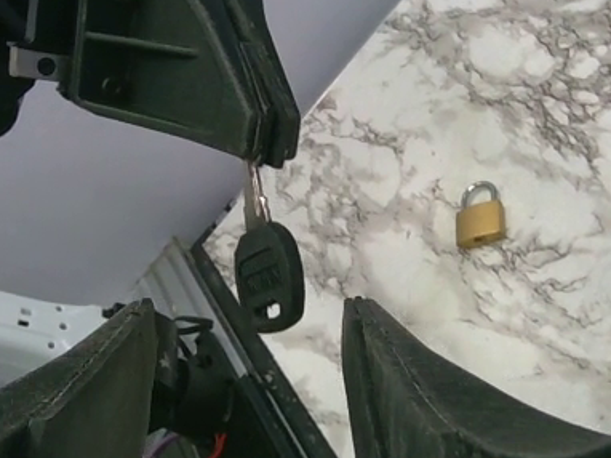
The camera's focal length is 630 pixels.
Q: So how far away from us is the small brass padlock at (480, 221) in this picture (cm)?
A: 48.1cm
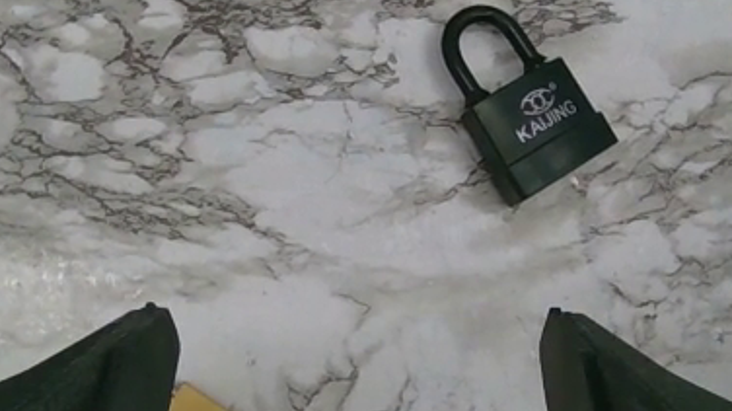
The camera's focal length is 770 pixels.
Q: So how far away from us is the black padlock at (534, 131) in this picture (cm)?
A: 33.1cm
